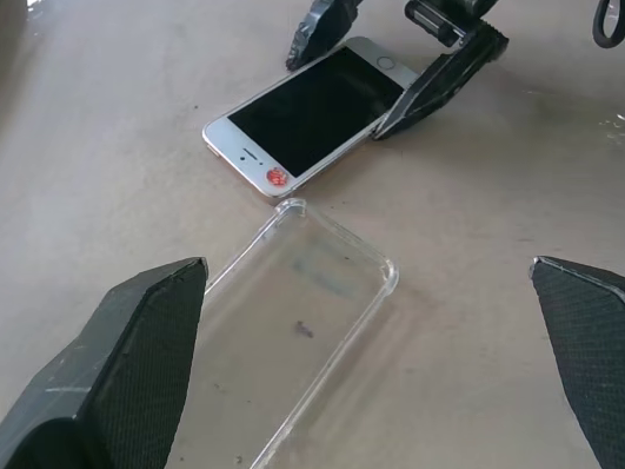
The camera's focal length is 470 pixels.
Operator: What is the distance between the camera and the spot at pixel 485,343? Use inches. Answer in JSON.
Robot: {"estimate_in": 7.7}
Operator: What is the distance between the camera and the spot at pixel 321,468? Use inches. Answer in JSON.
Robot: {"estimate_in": 6.6}
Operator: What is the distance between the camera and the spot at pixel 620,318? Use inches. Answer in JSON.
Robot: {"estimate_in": 2.8}
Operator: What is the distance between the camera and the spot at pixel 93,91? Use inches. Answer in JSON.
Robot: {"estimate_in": 10.3}
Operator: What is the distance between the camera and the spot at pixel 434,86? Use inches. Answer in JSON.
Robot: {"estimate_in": 9.4}
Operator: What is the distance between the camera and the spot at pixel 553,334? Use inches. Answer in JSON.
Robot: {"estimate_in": 3.7}
